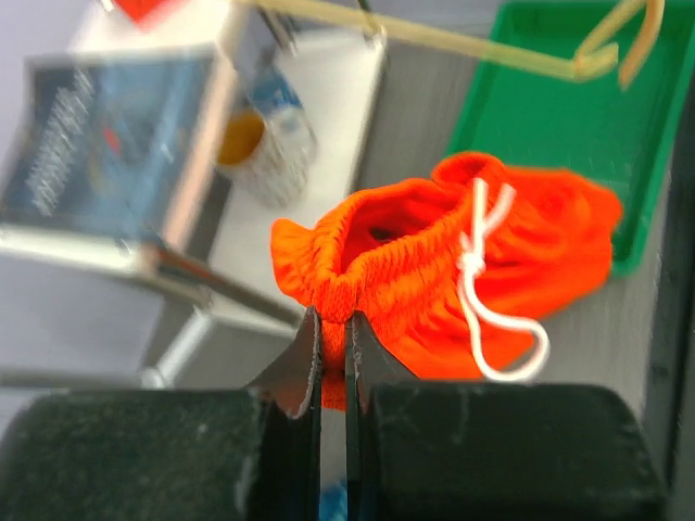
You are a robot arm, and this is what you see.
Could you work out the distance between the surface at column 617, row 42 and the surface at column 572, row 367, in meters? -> About 0.450 m apart.
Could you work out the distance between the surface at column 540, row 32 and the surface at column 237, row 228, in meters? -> About 0.536 m apart.
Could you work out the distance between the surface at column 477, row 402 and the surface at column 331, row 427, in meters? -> About 0.569 m apart.
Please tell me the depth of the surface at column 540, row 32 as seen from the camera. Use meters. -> 0.620 m, roughly.
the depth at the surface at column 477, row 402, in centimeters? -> Somewhere near 3.4 cm.
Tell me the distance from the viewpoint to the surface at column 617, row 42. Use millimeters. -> Somewhere near 582 mm.
